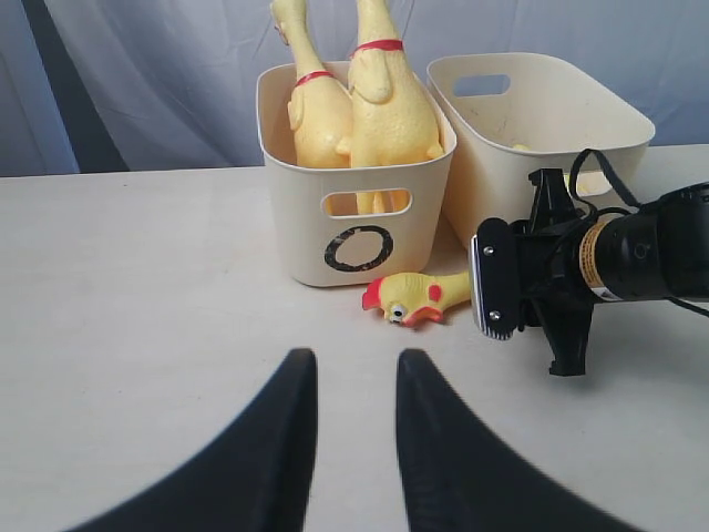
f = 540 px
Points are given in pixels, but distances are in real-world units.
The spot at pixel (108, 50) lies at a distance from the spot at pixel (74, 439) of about 65.9 centimeters.
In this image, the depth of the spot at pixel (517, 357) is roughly 47.9 centimeters.
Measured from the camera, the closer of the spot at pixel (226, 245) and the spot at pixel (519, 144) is the spot at pixel (226, 245).
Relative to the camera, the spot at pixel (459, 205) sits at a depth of 57.6 centimeters.
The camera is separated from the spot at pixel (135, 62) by 87.2 centimeters.
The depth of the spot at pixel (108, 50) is 86.2 centimeters.
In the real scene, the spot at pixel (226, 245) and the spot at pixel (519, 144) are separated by 41.1 centimeters, point to point.
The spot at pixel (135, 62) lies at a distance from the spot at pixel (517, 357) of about 73.6 centimeters.
